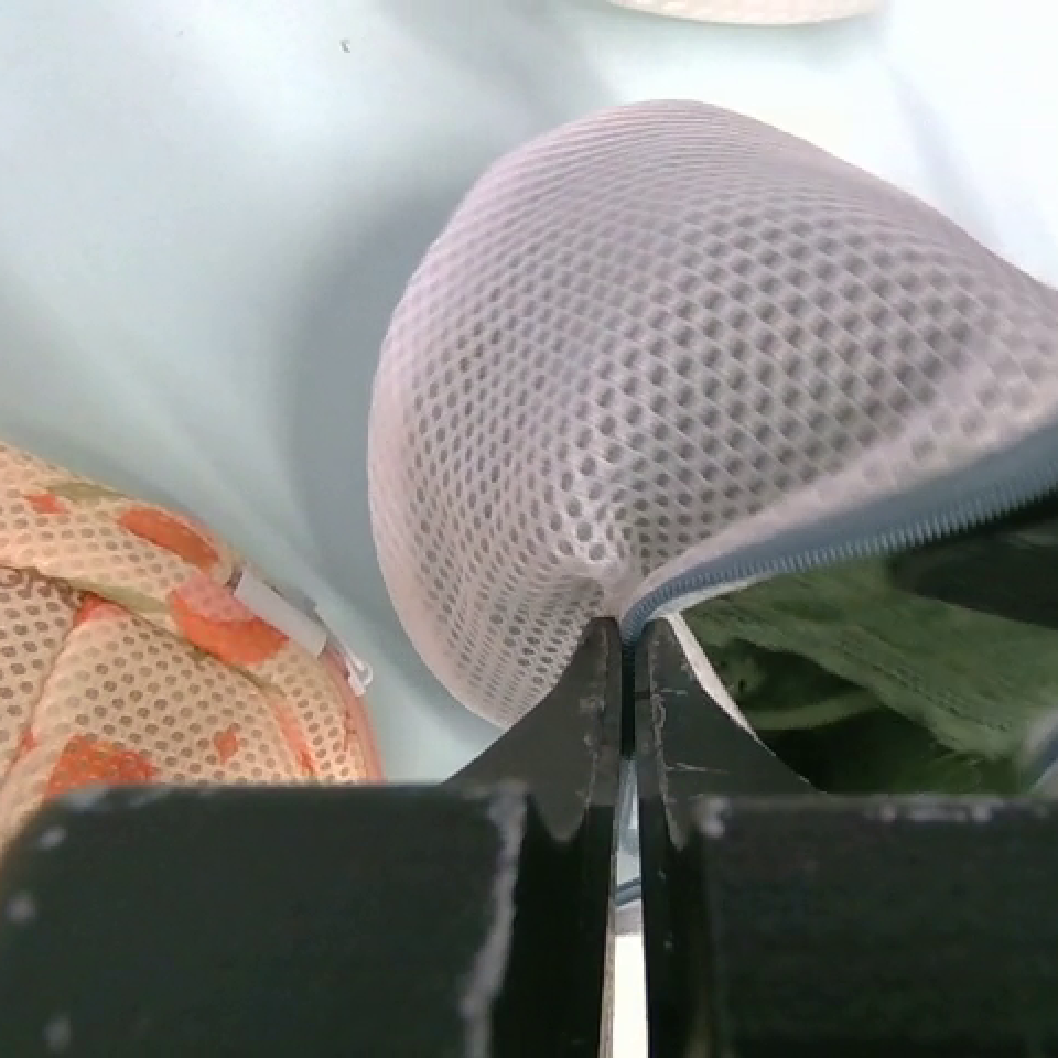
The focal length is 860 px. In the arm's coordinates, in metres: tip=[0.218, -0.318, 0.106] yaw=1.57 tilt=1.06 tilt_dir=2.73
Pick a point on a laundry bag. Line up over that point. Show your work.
Laundry bag: pixel (95, 649)
Where the gripper would land: (419, 616)
Offset right in the picture ≈ -0.076 m
Offset up in the picture ≈ -0.003 m
Picture right, in the arm's axes = (cos(yaw), sin(yaw)) = (cos(1.57), sin(1.57)) = (0.001, 1.000)
Picture up, in the arm's axes = (-sin(yaw), cos(yaw)) = (-1.000, 0.001)
Move = offset right · picture right + offset up · picture up = -0.076 · (0.001, 1.000) + (-0.003) · (-1.000, 0.001) = (0.003, -0.076) m
Target = tip + move = (0.218, -0.318) + (0.003, -0.076) = (0.221, -0.394) m
Distance to move = √(0.003² + (-0.076)²) = 0.076 m
Already lined up (within 0.02 m)? 0.076 ≥ 0.02, so no
